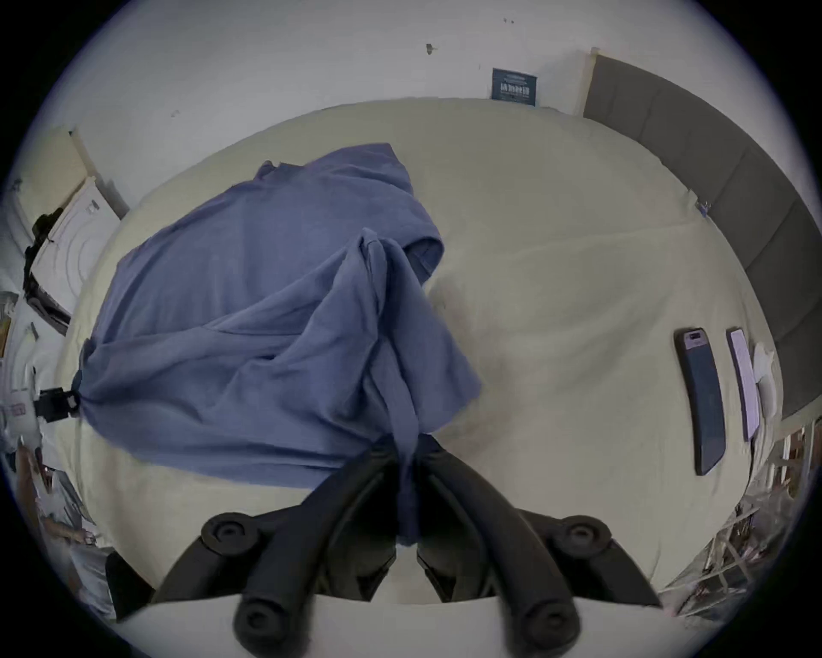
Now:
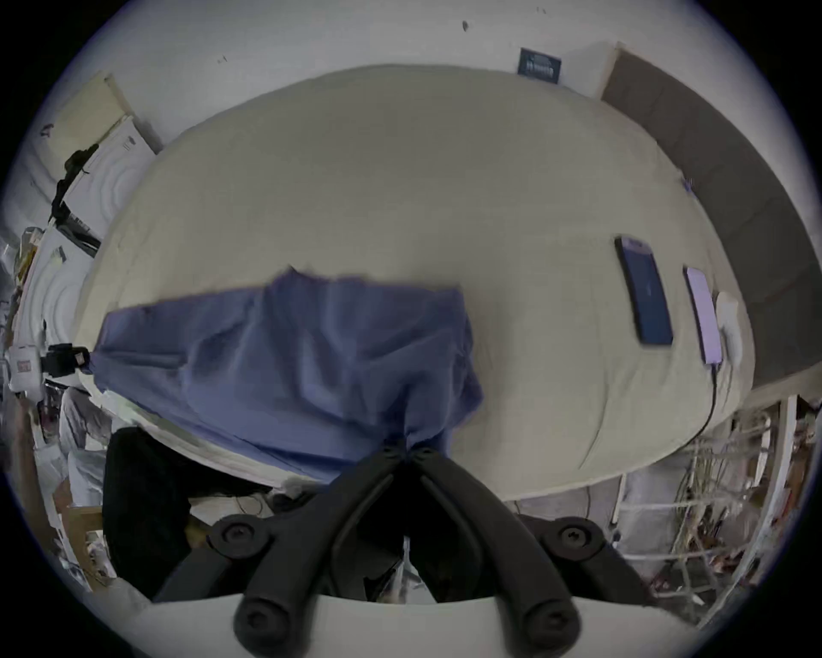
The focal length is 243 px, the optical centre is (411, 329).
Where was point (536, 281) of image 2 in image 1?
[597, 475]
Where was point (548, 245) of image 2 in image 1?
[612, 402]
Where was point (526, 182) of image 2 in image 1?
[568, 280]
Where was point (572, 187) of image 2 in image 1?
[620, 270]
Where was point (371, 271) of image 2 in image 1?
hidden
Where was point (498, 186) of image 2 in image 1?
[533, 301]
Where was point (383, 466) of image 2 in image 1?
on the gripper
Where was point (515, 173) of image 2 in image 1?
[550, 265]
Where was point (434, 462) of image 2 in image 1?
on the gripper
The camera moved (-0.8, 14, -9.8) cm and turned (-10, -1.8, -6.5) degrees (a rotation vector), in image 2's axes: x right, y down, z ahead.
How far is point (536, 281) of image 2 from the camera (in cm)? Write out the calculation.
Same point in image 1: (597, 475)
Lens distortion: too large to triangulate
Estimated depth ~ 22.3 cm
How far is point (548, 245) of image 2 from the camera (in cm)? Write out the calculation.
Same point in image 1: (612, 402)
Lens distortion: too large to triangulate
Estimated depth ~ 23.5 cm
